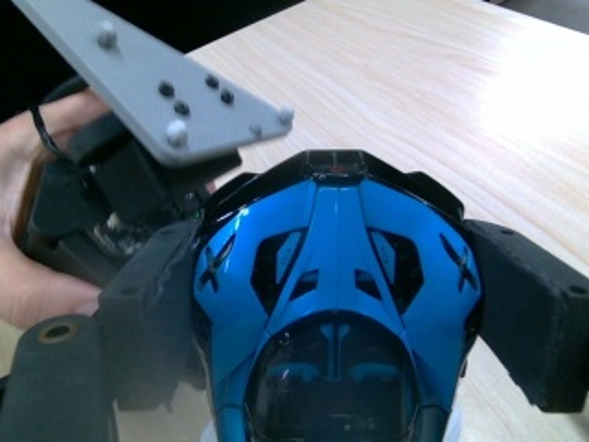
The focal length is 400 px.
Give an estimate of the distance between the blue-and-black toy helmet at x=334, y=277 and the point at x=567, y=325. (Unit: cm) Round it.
4 cm
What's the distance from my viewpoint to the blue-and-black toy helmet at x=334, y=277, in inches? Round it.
3 in
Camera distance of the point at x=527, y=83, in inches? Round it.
14 in
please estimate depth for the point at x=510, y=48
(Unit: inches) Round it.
15 in
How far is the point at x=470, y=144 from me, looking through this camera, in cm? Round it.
32 cm
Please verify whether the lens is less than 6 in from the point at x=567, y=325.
yep
